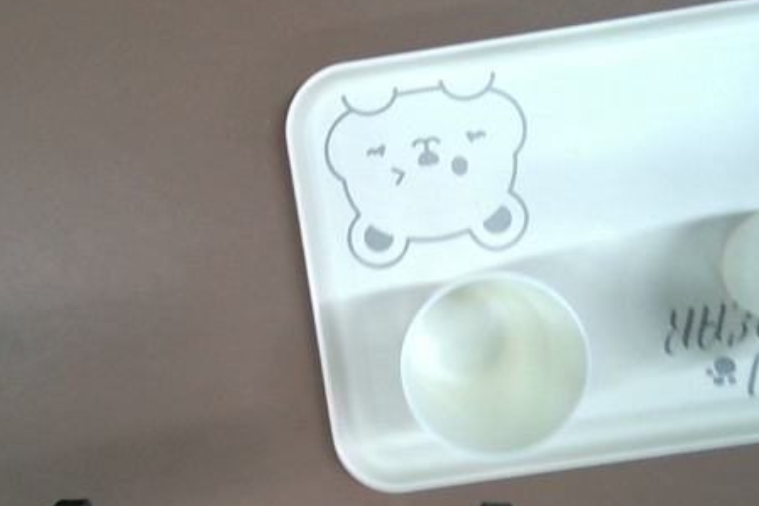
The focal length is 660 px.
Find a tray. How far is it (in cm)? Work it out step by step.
Pixel: (594, 156)
Opposite edges: (569, 27), (629, 459)
Apparent span = sqrt((629 - 569)^2 + (459 - 27)^2) = 436 px
Actual span ≈ 22.5 cm
Distance = focal length * actual span / apparent span = 660 * 22.5 / 436 = 34.1 cm
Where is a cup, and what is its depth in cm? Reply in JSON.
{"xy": [496, 346], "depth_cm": 34.5}
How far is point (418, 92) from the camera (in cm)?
33.4
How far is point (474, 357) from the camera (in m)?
0.346
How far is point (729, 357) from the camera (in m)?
0.342
